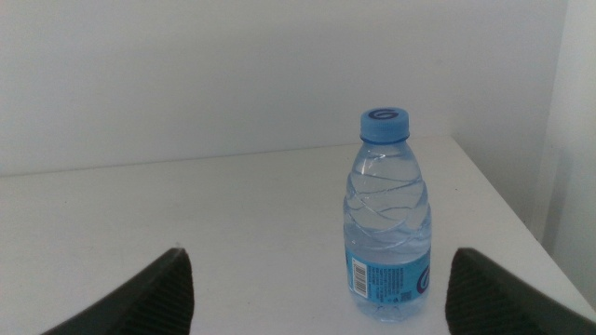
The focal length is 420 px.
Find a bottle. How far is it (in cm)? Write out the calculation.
Position in the image: (388, 219)
Opposite edges: (344, 214), (430, 214)
Size in the image = 430 - 344 = 86 px
True size ≈ 5.9 cm
Distance from the camera = focal length * true size / size in the image = 420 * 5.9 / 86 = 28.8 cm
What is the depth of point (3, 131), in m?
0.645
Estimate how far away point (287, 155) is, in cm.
63.5
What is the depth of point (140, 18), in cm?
56.1
